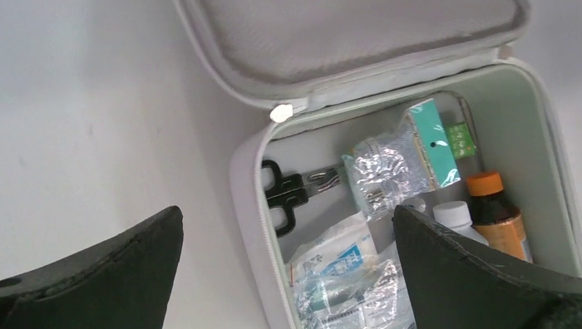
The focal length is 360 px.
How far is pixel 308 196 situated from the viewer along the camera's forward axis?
29.4 centimetres

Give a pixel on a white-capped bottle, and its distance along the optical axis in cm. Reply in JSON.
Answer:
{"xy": [453, 214], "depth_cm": 30.5}

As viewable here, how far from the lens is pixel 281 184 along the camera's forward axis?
286mm

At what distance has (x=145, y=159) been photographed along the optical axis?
0.268 m

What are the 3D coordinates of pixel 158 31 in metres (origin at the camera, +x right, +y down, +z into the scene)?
(-0.101, -0.102, 0.275)

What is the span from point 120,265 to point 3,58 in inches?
9.16

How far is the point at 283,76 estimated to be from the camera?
8.15 inches

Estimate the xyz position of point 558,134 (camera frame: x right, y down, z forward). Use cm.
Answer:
(21.7, -2.5, 28.7)

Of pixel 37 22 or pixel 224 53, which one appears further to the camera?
pixel 37 22

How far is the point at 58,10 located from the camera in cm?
25.4

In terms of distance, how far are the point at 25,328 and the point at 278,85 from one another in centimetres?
16.7

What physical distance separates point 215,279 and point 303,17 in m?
0.200

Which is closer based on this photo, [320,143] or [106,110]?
[106,110]

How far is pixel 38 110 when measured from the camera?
24.8cm

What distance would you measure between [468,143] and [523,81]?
6.7cm

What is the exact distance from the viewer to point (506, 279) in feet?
0.238

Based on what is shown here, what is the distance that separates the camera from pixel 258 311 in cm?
28.6

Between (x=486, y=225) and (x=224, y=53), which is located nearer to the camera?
(x=224, y=53)

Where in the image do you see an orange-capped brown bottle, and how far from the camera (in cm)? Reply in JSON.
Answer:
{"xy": [494, 211], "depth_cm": 31.6}
